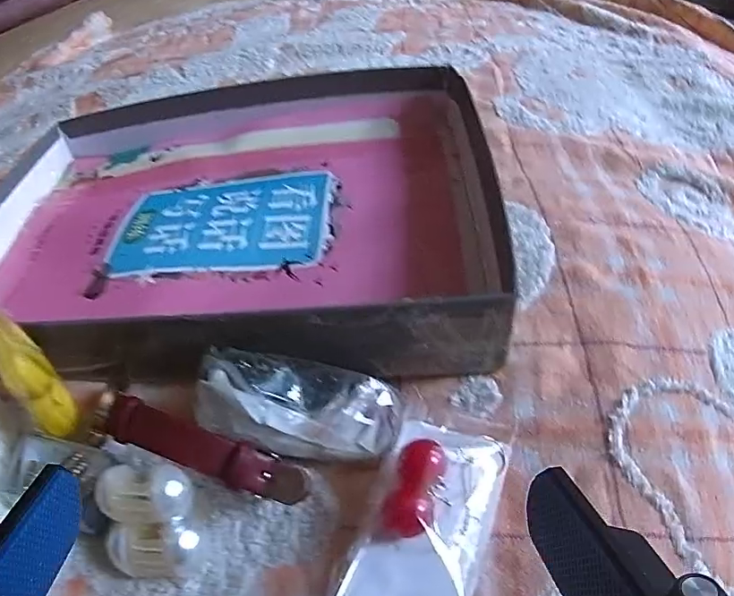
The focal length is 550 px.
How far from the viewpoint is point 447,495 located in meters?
0.17

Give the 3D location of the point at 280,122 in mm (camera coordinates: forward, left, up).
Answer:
(367, 58, 123)

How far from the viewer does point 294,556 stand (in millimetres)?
169

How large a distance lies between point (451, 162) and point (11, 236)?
29.0cm

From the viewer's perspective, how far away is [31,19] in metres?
1.21

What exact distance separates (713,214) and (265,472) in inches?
10.66

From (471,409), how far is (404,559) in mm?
66

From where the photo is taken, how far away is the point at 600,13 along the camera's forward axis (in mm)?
527

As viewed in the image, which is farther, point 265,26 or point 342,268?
point 265,26

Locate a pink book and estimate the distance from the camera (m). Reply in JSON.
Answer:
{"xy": [221, 243], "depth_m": 0.277}

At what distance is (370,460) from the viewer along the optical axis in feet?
0.63

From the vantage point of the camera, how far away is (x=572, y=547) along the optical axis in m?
0.09

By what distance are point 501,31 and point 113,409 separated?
51.2 centimetres

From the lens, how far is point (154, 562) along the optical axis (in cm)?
15.9

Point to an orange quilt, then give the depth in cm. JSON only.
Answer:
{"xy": [713, 234], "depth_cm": 25.3}

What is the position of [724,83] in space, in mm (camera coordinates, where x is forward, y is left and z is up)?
(387, -323, 191)

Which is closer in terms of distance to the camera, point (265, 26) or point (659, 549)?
point (659, 549)

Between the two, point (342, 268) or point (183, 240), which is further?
point (183, 240)

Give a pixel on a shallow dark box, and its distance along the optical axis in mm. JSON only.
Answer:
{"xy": [400, 342], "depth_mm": 196}

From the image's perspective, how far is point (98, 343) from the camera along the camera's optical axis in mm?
203
